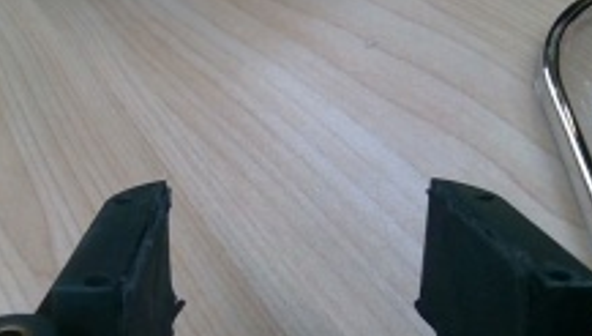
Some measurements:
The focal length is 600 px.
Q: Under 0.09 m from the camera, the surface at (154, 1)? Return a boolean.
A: false
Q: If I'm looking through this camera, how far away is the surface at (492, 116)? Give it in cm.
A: about 16.5 cm
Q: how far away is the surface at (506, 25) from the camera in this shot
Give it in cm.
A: about 18.4 cm
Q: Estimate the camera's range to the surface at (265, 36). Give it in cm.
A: about 18.7 cm
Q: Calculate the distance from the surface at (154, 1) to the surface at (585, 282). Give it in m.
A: about 0.171 m
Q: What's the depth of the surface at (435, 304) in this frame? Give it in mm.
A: about 87 mm
